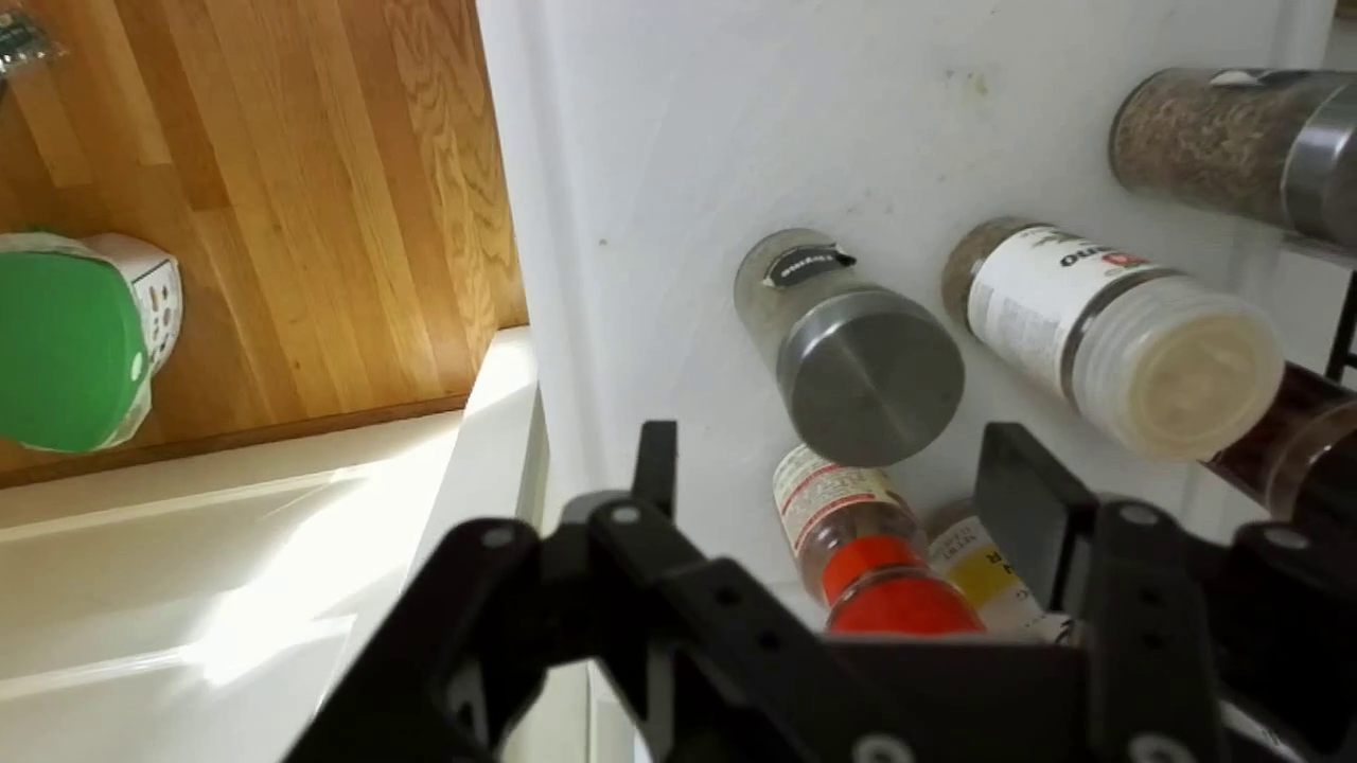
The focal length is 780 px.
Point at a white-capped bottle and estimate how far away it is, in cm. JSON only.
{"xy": [1112, 327], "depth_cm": 19.6}
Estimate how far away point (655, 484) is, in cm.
13.2
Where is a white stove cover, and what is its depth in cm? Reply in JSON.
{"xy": [637, 318], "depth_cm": 27.7}
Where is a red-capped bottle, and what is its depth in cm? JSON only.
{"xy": [902, 583], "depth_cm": 22.5}
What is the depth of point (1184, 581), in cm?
9.8
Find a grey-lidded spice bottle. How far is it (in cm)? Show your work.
Location: (843, 345)
Edge pixels: (775, 378), (922, 305)
Size in pixels = √((922 − 775)² + (378 − 305)²) = 164 px
Real size ≈ 4.0 cm
Distance = focal length × real size ÷ size in pixels = 780 × 4.0 ÷ 164 = 19.0 cm
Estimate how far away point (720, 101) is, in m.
0.251
